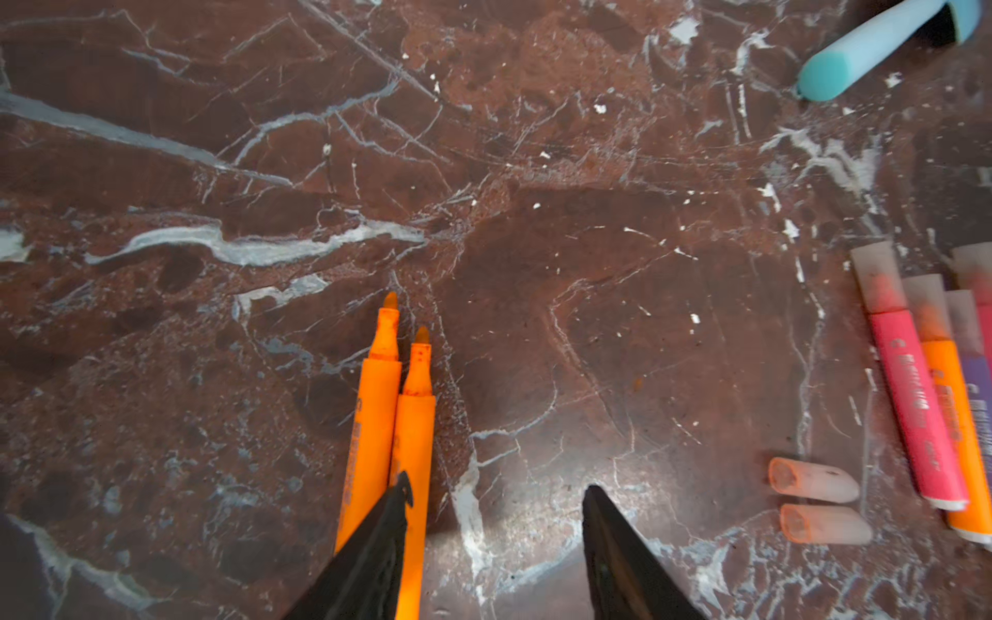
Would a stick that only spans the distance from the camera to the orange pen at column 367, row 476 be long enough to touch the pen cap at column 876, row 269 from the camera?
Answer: no
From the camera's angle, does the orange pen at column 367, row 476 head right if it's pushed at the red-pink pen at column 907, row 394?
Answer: yes
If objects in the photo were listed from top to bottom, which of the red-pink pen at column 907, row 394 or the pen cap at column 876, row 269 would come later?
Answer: the red-pink pen
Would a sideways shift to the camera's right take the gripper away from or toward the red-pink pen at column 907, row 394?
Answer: toward
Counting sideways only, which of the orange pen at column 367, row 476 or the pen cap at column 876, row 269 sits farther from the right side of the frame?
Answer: the orange pen
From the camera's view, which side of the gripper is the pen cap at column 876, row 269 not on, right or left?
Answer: left
